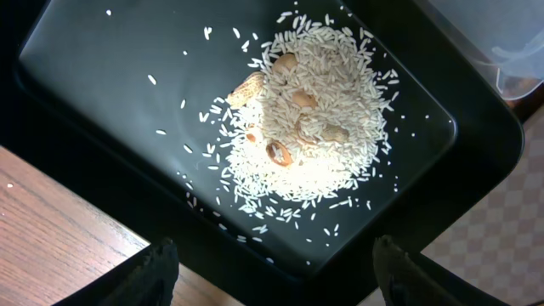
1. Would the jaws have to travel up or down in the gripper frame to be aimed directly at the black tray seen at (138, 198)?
Down
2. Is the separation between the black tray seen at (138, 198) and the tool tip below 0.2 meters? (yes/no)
Yes
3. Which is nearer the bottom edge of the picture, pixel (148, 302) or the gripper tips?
Pixel (148, 302)
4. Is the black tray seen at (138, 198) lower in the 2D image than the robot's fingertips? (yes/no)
No
